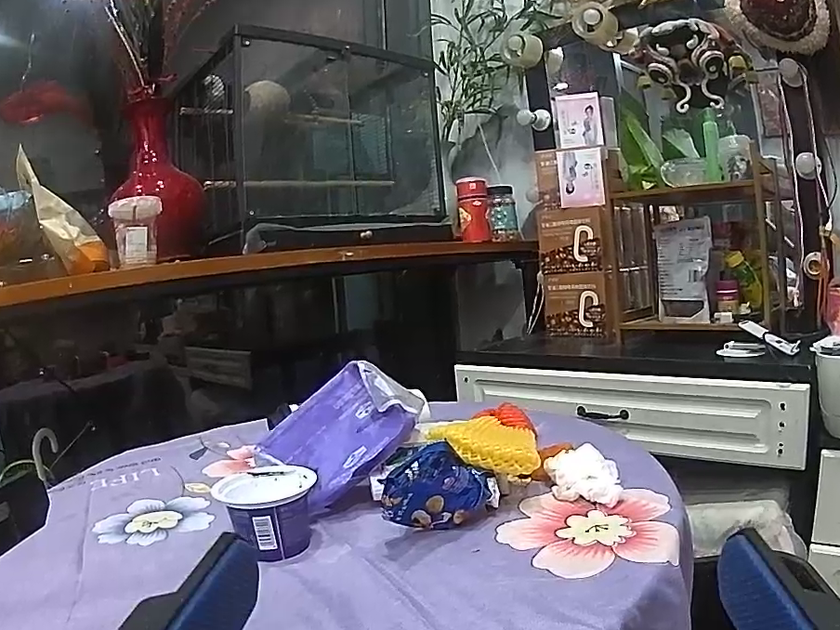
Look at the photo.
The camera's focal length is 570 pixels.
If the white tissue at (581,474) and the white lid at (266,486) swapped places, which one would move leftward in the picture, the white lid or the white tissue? The white tissue
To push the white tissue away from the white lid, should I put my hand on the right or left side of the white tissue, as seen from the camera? Left
